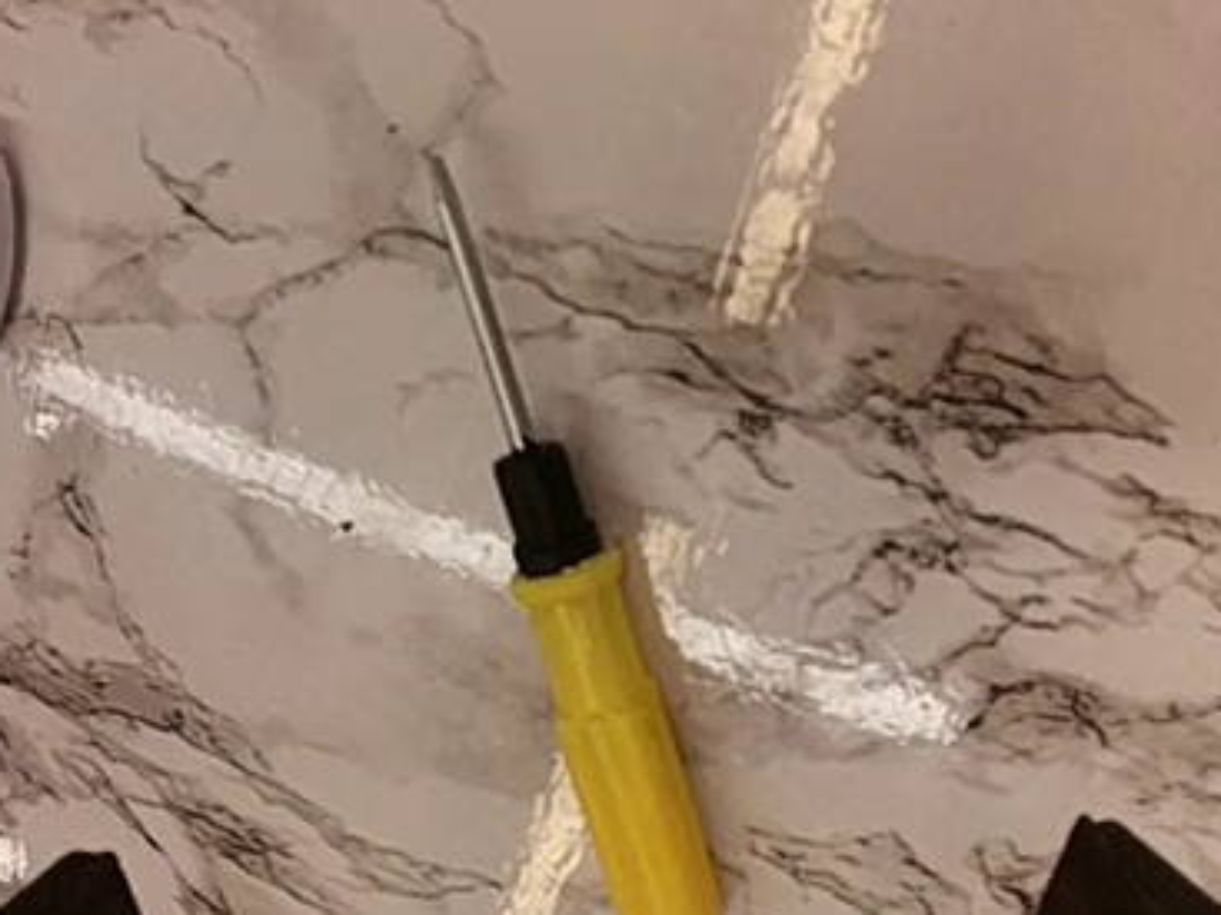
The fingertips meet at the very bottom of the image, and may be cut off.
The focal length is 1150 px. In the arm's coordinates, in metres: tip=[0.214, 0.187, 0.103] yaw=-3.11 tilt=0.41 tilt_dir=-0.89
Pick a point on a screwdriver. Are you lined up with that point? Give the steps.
Screwdriver: at (570, 577)
Going straight down, the gripper lands at: (732, 570)
Error right in the image ≈ -0.023 m
Error up in the image ≈ 0.003 m
Image right, in the arm's axes = (cos(yaw), sin(yaw)) = (cos(-3.11), sin(-3.11)) = (-1.000, -0.032)
Image up, in the arm's axes = (-sin(yaw), cos(yaw)) = (0.032, -1.000)
Move = error right * image right + error up * image up = -0.023 * (-1.000, -0.032) + 0.003 * (0.032, -1.000) = (0.023, -0.002) m
Target = tip + move = (0.214, 0.187) + (0.023, -0.002) = (0.237, 0.185) m
Length of the move = sqrt(0.023^2 + (-0.002)^2) = 0.023 m
Lined up (within 0.02 m)? 0.023 >= 0.02, so no
